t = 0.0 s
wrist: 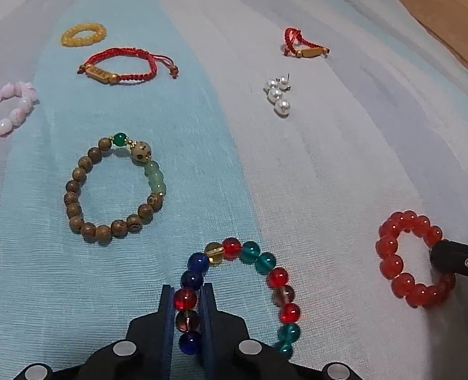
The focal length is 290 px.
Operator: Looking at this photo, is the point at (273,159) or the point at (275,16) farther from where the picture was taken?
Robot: It would be the point at (275,16).
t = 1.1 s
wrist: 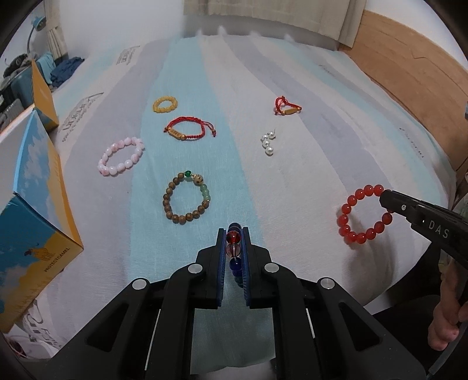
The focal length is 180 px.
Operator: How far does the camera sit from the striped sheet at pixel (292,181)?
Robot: Its depth is about 228 mm.
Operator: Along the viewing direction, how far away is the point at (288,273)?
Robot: Roughly 71 mm from the viewpoint.
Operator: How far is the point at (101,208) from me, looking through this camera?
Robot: Close to 179 mm.
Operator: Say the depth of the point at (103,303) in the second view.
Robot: About 123 mm from the camera.
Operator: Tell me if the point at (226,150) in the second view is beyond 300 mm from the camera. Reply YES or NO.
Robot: NO
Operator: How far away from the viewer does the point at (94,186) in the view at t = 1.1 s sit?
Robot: The point at (94,186) in the view at t = 1.1 s sits about 193 mm away.
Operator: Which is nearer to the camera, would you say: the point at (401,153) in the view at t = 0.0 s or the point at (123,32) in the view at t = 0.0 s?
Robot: The point at (401,153) in the view at t = 0.0 s is the nearer one.
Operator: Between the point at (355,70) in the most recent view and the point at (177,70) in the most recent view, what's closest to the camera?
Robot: The point at (177,70) in the most recent view is nearer the lens.
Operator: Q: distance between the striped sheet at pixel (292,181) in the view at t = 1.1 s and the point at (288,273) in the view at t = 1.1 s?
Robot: Looks like 174 mm.
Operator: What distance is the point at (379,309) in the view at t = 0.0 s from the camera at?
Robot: I'd say 136 mm.
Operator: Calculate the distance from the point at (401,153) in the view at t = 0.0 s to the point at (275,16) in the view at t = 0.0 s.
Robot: Somewhere around 310 mm.
